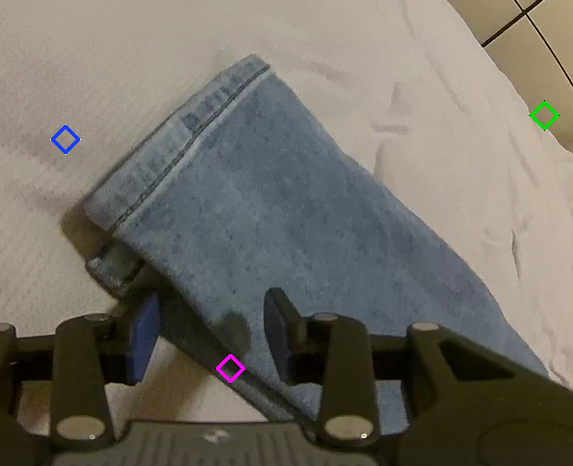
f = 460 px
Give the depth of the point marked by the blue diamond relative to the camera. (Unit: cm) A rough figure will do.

Measured from the camera, the point marked by the blue diamond is 15 cm away.

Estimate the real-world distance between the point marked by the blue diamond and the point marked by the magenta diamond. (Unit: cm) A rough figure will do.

Between the point marked by the blue diamond and the point marked by the magenta diamond, the distance is 11 cm.

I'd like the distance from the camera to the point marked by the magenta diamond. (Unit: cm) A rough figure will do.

The camera sees the point marked by the magenta diamond at a depth of 16 cm.

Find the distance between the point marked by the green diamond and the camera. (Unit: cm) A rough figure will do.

Along the camera's viewing axis, the point marked by the green diamond is 212 cm out.

